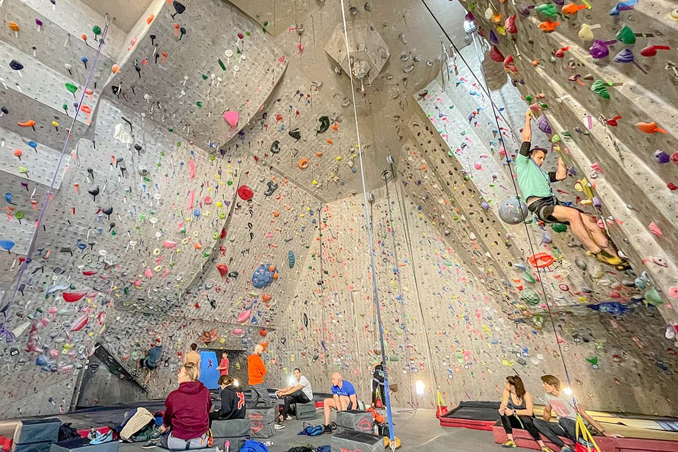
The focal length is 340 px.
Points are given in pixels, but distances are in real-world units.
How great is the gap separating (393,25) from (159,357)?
6.39m

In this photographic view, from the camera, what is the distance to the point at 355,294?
6.93 m

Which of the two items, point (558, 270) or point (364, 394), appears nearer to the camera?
point (558, 270)

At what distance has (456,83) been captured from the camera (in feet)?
14.7

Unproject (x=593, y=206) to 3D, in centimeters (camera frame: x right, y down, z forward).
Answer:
(201, -15, 265)

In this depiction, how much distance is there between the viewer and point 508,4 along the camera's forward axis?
239 cm

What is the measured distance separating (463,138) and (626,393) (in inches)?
157

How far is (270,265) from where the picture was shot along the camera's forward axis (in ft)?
22.3

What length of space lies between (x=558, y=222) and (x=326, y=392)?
571 centimetres

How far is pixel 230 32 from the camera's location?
4.29 meters

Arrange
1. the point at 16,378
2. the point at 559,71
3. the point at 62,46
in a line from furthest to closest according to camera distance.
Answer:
1. the point at 16,378
2. the point at 62,46
3. the point at 559,71

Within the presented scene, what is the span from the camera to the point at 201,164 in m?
5.12

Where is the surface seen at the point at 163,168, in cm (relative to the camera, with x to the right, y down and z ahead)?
(-248, -81, 474)

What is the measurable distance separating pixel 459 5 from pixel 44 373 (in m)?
7.22

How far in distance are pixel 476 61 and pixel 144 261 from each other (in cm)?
538

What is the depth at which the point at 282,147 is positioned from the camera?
580cm

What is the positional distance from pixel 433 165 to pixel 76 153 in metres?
4.81

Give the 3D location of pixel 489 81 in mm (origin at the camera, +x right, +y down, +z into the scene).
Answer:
(1767, -1693, 3947)

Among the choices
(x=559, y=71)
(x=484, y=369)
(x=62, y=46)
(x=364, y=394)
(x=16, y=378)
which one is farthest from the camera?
(x=364, y=394)

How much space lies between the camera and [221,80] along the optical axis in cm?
457

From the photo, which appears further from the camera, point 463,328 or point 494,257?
point 463,328

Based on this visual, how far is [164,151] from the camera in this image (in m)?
4.72

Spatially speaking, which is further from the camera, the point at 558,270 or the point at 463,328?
the point at 463,328
